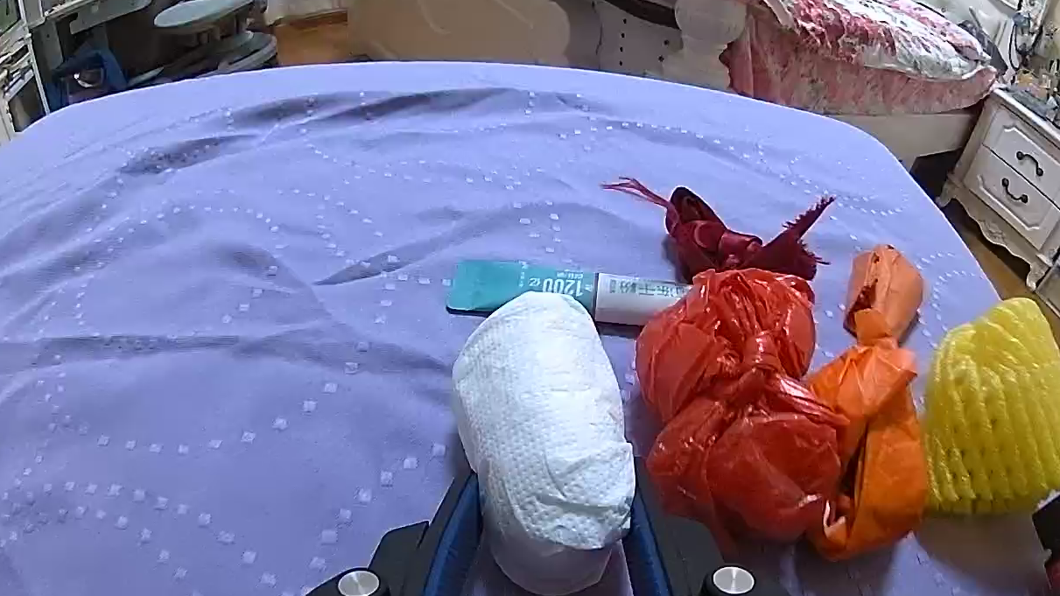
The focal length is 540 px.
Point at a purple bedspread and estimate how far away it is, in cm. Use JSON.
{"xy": [149, 331], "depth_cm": 15.5}
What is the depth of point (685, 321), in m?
0.133
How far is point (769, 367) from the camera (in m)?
0.118
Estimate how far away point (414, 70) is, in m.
0.308
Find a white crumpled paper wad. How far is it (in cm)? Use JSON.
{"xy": [543, 440], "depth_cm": 10.5}
